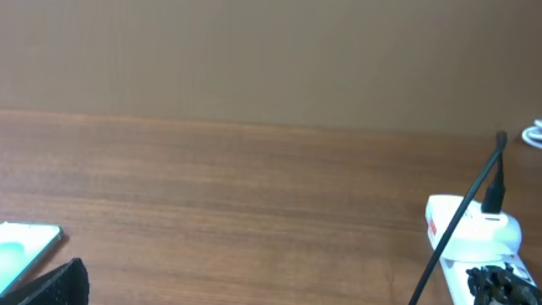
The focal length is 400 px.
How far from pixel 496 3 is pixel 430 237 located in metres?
0.347

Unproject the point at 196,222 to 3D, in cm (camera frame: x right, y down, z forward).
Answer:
(-7.7, 7.2, 42.2)

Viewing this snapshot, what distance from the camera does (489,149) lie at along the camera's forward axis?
1.900 ft

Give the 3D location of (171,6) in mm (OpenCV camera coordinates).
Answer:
(-144, -213, 581)

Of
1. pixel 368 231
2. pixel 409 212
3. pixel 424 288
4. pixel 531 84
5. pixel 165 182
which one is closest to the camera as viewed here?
pixel 424 288

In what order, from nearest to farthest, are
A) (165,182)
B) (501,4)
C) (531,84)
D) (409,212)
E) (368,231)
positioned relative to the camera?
(368,231) → (409,212) → (165,182) → (501,4) → (531,84)

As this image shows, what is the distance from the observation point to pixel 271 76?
612mm

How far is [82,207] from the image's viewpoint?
0.442 meters

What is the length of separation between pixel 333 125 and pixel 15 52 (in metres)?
0.521

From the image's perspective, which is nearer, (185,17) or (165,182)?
(165,182)

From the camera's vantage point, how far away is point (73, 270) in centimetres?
9.1

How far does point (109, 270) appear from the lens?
359 millimetres

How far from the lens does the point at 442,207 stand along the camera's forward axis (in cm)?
39.5

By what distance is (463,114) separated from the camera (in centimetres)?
60.5

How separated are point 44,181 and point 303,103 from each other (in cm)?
36.8

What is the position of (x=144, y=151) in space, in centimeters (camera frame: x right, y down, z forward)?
(-17.4, -0.1, 55.9)

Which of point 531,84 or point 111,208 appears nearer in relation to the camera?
point 111,208

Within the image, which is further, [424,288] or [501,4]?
[501,4]

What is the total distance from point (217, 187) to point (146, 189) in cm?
8.2

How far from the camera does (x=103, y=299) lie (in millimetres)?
330

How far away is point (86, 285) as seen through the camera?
0.321 feet

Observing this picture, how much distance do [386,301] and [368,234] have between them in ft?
0.280

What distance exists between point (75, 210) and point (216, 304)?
20.9cm
